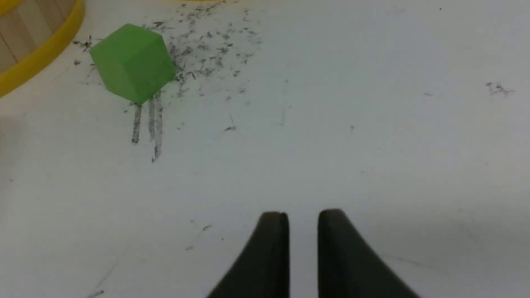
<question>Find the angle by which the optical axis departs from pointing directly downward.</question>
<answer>about 43°</answer>
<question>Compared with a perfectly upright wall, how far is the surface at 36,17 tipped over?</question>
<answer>about 1°</answer>
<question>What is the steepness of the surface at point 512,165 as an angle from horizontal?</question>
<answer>about 0°</answer>
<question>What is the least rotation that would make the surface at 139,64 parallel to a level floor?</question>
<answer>about 87°</answer>
